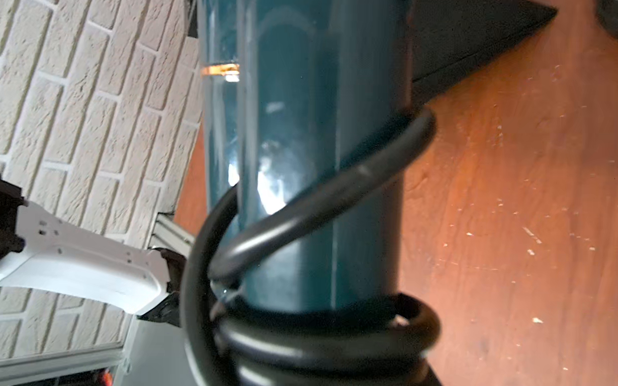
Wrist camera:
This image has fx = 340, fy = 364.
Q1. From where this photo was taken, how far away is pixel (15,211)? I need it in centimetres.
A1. 33.6 centimetres

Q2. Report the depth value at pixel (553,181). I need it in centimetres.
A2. 31.0 centimetres

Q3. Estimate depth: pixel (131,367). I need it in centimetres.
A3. 78.4 centimetres

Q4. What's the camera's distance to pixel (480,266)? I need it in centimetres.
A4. 34.6 centimetres

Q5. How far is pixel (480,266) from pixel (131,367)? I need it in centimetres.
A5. 75.6 centimetres

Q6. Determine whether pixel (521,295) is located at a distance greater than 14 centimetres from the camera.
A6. yep

